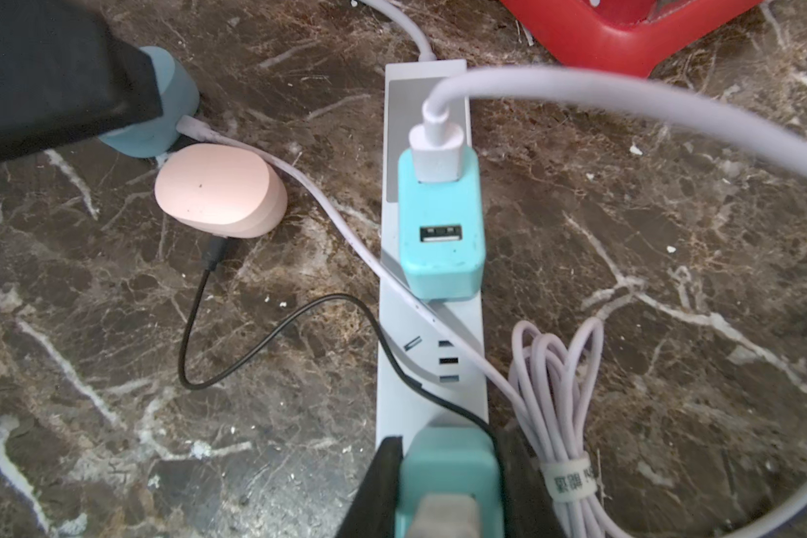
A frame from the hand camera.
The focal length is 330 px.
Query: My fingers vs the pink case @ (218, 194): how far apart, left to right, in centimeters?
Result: Left by 11.4 cm
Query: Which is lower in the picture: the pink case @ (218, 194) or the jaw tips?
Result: The jaw tips
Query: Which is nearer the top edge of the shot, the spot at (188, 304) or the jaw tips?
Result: The spot at (188, 304)
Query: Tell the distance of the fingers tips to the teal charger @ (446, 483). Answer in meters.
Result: 0.015 m
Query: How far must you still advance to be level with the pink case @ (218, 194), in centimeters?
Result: 9.3 cm
